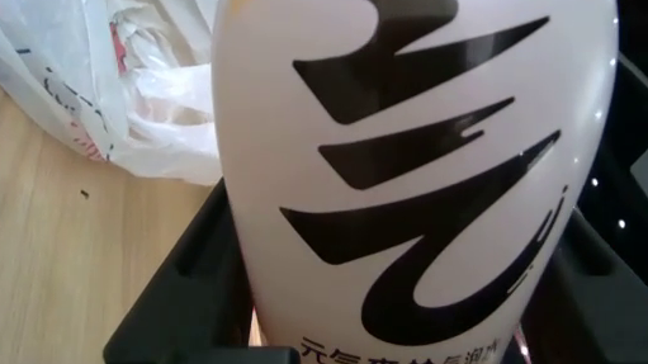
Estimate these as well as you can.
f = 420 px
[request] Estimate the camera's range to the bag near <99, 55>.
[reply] 19.2 centimeters
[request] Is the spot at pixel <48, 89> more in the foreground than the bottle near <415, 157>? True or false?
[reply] false
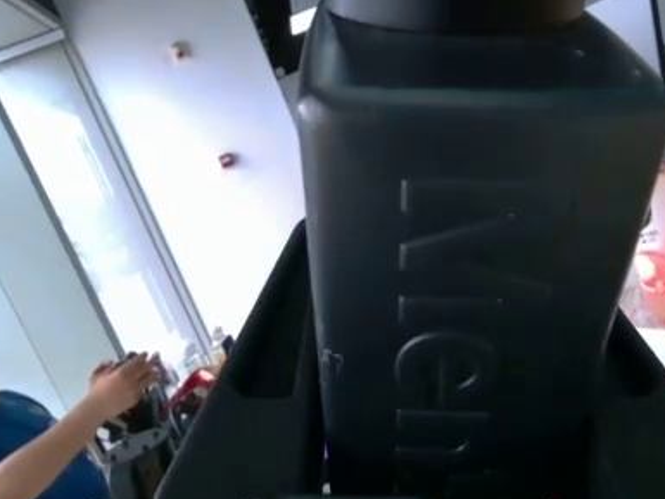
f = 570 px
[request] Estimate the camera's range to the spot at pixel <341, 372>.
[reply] 7.0 centimeters
